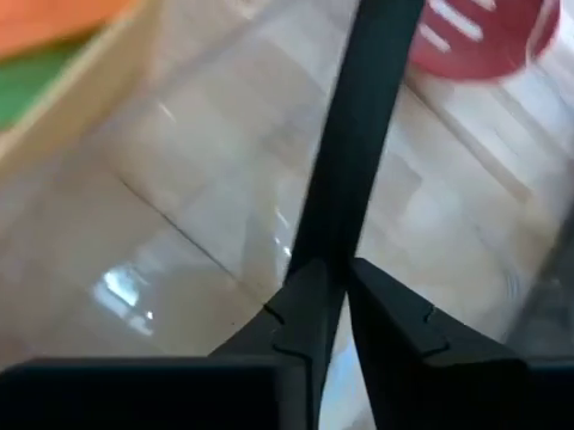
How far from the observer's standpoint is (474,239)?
206 mm

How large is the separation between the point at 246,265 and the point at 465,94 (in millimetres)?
159

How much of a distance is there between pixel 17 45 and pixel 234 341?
14.0 centimetres

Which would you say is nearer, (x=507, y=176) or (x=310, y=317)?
(x=310, y=317)

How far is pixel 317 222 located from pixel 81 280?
0.099m

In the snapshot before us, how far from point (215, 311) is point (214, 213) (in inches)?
1.60

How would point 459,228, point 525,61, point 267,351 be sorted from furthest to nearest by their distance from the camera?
point 459,228
point 525,61
point 267,351

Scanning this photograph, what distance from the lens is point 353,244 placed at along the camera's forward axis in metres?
0.105

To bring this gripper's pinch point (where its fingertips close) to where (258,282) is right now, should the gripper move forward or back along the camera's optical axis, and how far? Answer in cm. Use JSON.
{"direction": "forward", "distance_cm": 6.0}

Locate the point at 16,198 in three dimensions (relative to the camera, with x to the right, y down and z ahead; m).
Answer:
(-0.098, -0.006, 0.147)

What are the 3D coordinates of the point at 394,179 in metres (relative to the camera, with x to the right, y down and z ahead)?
(0.055, -0.018, 0.197)

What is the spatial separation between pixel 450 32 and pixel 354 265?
160 mm

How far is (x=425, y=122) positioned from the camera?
209 millimetres

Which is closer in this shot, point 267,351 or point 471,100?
point 267,351

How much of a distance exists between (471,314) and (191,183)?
15.1cm

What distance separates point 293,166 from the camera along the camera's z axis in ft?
0.599

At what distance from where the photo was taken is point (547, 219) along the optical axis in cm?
21.7

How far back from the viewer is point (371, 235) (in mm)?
187

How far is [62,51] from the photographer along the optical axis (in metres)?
0.150

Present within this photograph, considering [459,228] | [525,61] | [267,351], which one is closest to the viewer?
[267,351]

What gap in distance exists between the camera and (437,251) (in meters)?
0.198

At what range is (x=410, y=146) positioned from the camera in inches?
8.02

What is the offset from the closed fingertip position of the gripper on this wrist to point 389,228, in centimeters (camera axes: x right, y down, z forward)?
(3.4, -1.2, 8.3)

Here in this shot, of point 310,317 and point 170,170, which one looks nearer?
point 310,317

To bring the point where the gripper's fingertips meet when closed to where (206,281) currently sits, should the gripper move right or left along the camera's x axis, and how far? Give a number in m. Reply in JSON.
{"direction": "left", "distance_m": 0.050}

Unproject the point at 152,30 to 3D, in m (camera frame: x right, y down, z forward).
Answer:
(-0.050, -0.069, 0.148)

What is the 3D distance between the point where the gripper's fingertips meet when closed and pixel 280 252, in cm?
6.7
